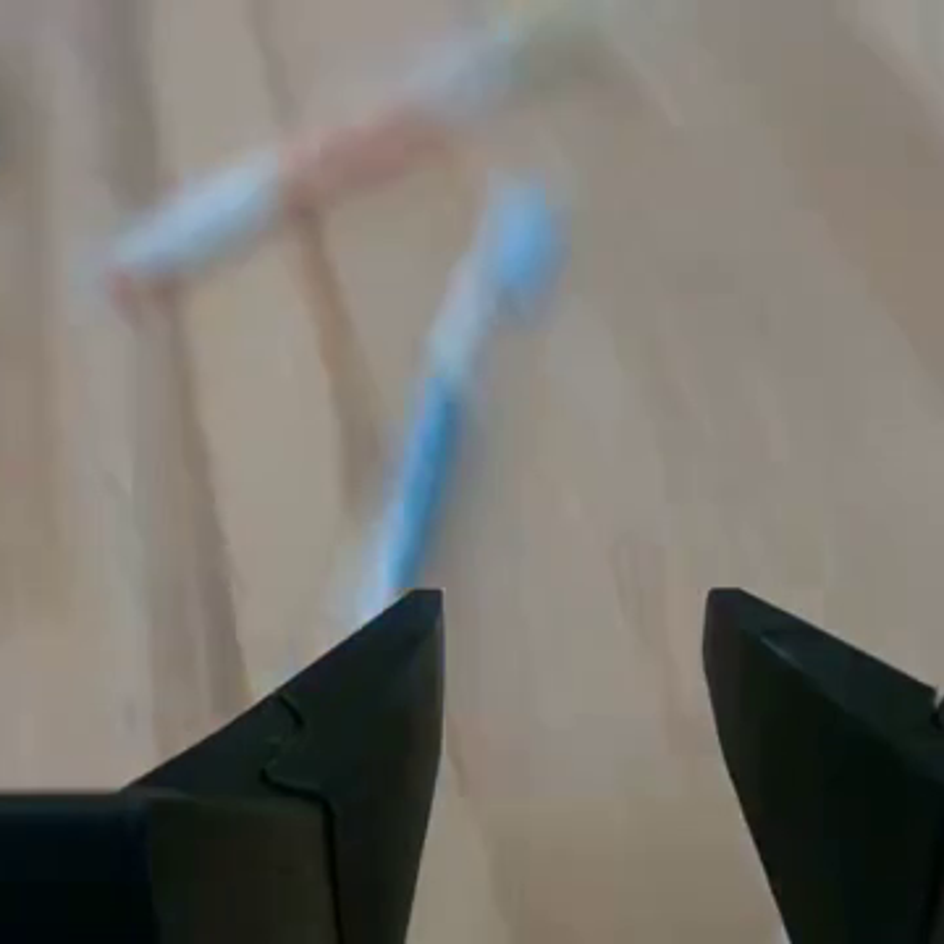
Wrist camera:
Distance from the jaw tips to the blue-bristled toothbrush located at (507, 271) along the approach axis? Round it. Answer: About 16 cm
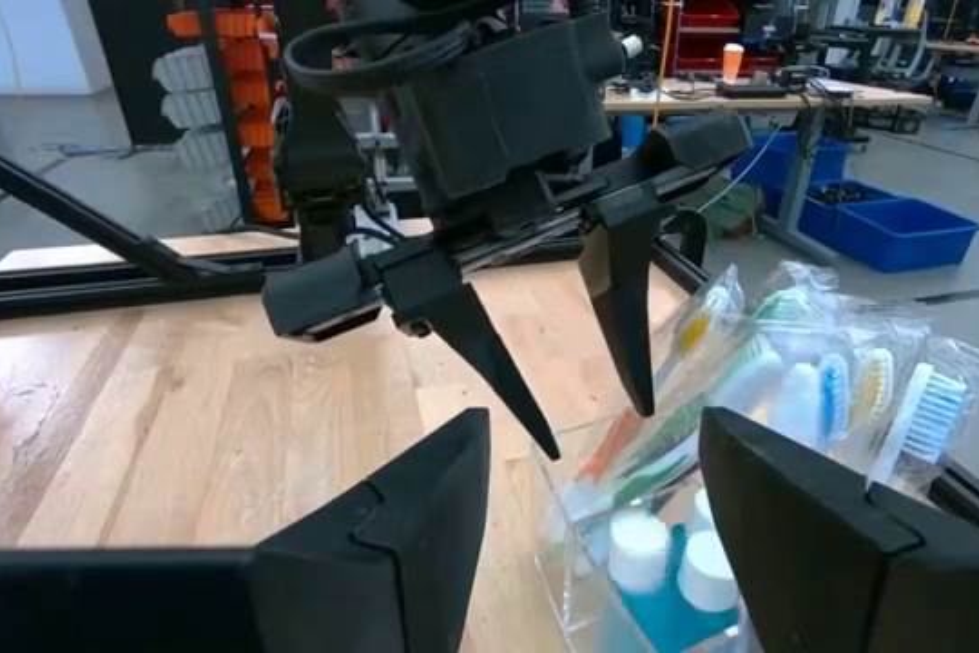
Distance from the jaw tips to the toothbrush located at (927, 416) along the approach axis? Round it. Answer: About 6 cm
